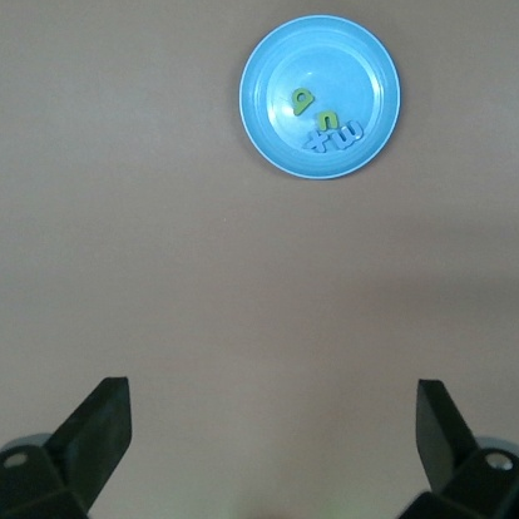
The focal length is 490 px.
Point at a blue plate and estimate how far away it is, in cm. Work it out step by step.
Location: (320, 83)
Edges: (319, 15), (319, 178)
Size in the image = 178 - 15 = 163 px
Physical size: about 20.0 cm
Depth = focal length * physical size / size in the image = 490 * 20.0 / 163 = 60.1 cm
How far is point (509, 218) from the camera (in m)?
0.639
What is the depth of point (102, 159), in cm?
64.4
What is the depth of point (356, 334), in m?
0.665
